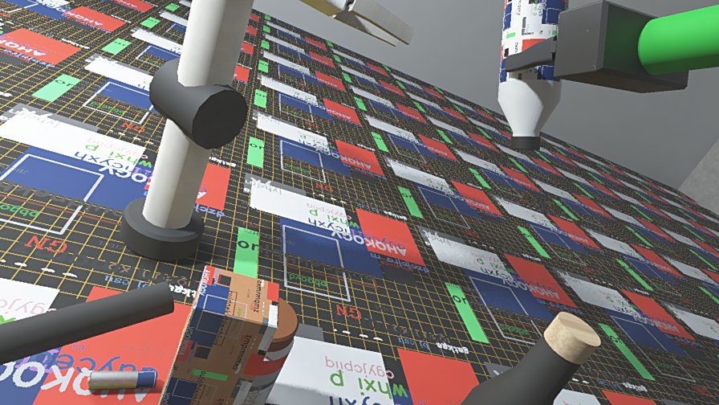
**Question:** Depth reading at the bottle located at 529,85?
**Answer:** 456 mm.

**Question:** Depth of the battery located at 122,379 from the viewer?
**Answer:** 382 mm.

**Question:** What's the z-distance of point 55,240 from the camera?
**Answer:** 498 mm.

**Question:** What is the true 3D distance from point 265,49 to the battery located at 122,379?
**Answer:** 1536 mm.

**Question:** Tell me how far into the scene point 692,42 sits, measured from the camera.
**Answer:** 333 mm.

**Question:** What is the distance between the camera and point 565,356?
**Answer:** 299 mm.

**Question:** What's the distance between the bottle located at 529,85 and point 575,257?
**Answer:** 846 mm.

